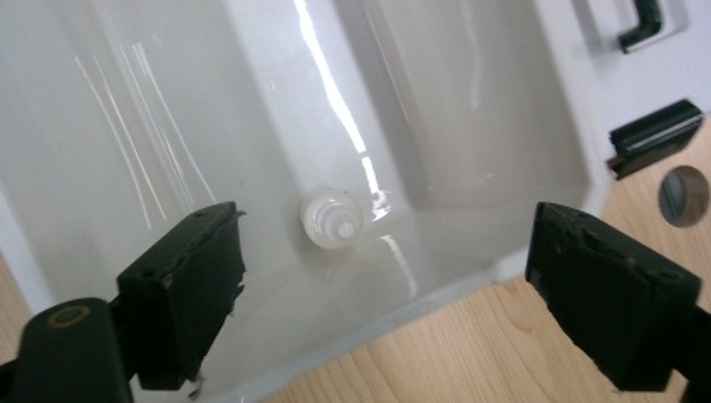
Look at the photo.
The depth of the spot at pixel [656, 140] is 24.1 cm.
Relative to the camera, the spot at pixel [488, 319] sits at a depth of 25.5 cm.
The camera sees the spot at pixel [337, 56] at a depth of 23.2 cm.
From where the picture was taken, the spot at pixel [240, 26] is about 22.1 cm away.
